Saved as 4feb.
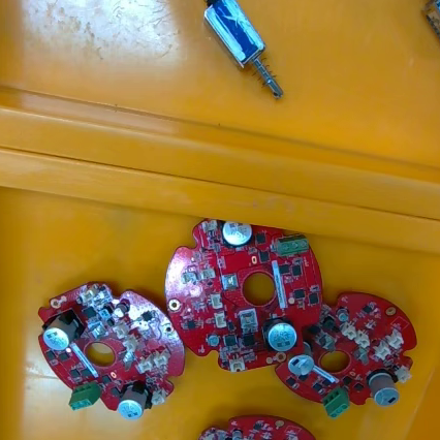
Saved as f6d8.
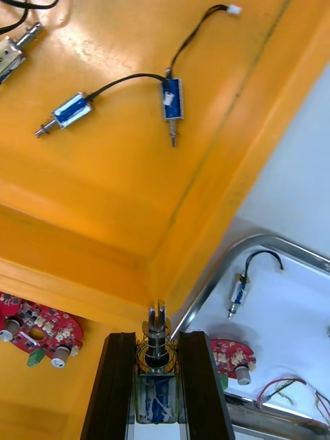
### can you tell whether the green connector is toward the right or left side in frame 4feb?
right

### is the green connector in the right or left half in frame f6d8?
left

